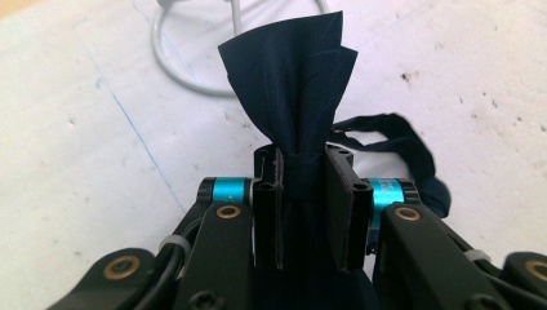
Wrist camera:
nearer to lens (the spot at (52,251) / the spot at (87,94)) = the spot at (52,251)
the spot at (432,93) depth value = 18.8 cm
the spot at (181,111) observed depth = 19.1 cm
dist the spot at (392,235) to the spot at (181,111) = 16.2 cm
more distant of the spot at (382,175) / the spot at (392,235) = the spot at (382,175)
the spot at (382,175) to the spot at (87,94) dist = 20.9 cm
